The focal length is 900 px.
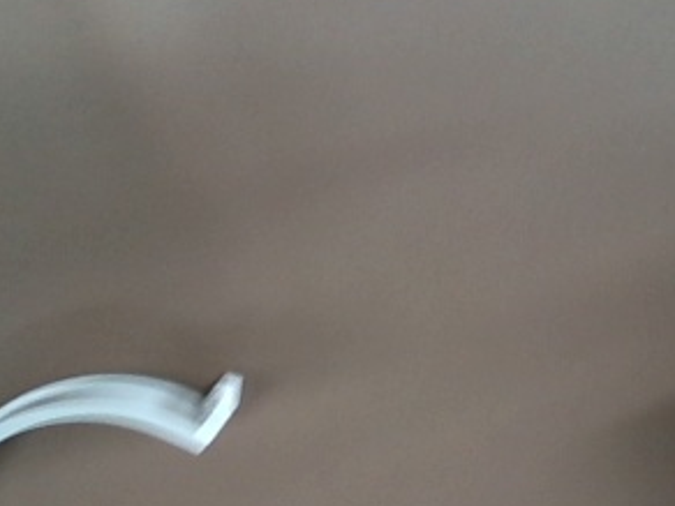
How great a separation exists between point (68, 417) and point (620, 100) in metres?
0.271

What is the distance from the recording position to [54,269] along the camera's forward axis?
37.9 cm

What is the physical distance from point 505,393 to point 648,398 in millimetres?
70

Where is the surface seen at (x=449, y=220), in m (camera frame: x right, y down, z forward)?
(0.048, -0.013, 0.386)

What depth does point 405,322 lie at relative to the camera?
398 millimetres

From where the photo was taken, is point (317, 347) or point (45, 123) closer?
point (45, 123)

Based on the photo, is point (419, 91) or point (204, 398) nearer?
point (419, 91)

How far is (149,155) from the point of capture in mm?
368

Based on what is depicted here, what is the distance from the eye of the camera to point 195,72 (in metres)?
0.361

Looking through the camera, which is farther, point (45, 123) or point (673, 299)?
point (673, 299)

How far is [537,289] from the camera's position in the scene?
39.8 centimetres

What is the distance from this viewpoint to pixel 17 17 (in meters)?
0.350

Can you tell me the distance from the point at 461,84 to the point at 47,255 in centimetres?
18.4

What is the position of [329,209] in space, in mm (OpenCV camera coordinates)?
(-3, -18, 380)

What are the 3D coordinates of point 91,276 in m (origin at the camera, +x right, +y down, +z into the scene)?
(-0.104, 0.010, 0.381)

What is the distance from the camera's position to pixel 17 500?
409 millimetres

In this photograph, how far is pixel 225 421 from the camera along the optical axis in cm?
40.5

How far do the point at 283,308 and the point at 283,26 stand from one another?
11.7 centimetres

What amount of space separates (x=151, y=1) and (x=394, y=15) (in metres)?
0.093

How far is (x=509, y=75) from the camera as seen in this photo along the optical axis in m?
0.370

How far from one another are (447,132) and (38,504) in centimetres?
25.2
